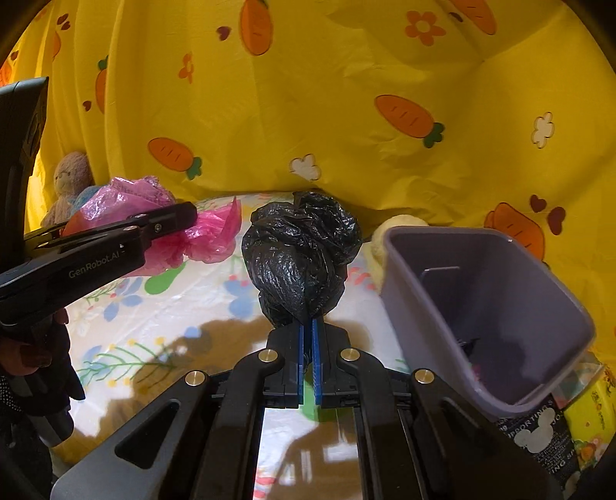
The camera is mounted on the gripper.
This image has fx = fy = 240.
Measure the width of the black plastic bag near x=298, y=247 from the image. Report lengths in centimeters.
6.4 cm or so.
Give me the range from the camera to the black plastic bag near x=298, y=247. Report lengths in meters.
Depth: 0.118 m.
